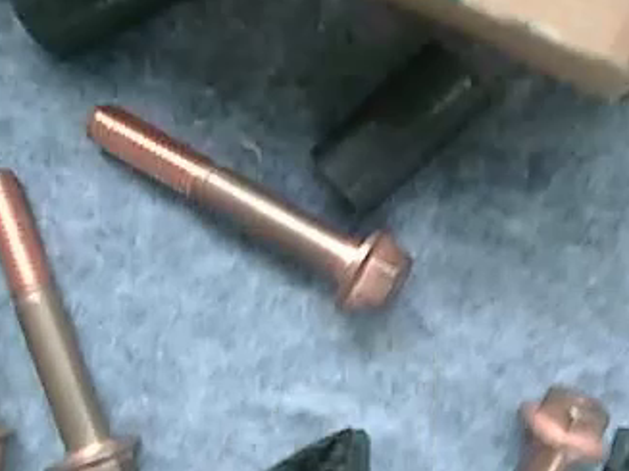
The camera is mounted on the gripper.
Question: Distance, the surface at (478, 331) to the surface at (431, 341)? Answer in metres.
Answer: 0.010 m

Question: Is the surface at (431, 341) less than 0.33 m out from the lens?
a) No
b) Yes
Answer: b) Yes

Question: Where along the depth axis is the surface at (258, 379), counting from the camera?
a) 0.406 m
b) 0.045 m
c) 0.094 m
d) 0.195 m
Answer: d) 0.195 m

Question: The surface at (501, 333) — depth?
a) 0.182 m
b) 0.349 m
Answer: a) 0.182 m

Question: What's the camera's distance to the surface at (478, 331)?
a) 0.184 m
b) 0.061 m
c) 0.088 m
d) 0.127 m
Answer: a) 0.184 m

